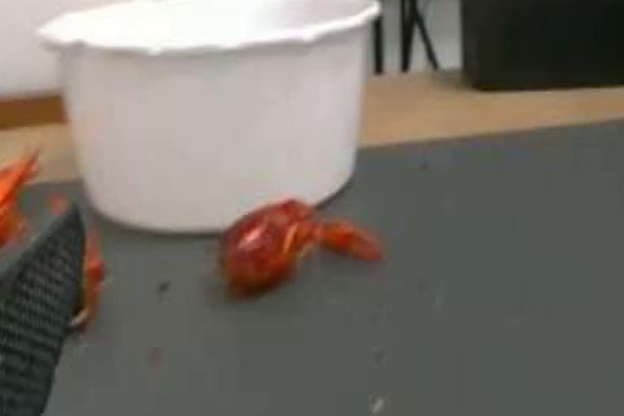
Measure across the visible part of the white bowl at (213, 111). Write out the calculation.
Actual size ≈ 17.9 cm
Opposite edges: (72, 128), (362, 94)
Size in pixels = √((362 - 72)² + (128 - 94)²) = 292 px
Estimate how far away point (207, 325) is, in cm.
31.1
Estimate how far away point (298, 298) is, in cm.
32.8
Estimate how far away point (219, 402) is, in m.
0.26
